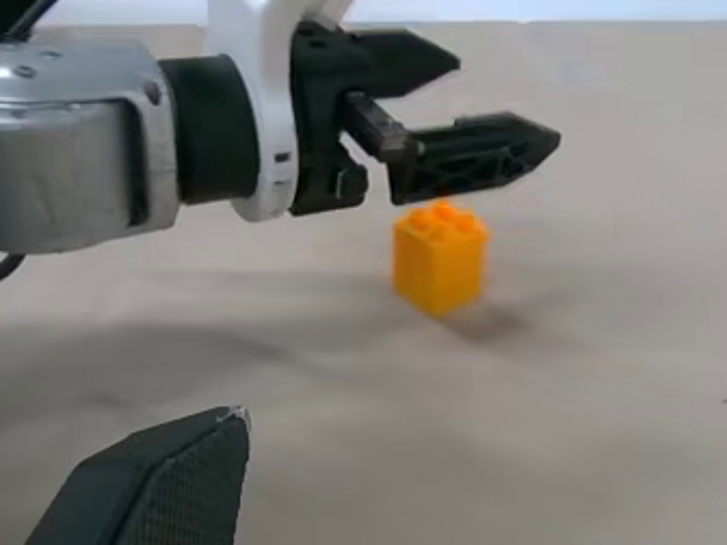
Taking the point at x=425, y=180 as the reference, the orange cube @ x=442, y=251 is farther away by 52 mm.
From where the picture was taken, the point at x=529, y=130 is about 319 mm away.
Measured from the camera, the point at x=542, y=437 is 313 mm away.
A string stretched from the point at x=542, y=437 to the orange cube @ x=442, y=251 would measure 91 mm.
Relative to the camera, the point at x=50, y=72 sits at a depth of 259 mm.
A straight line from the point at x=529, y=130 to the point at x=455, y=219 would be 61 mm long.
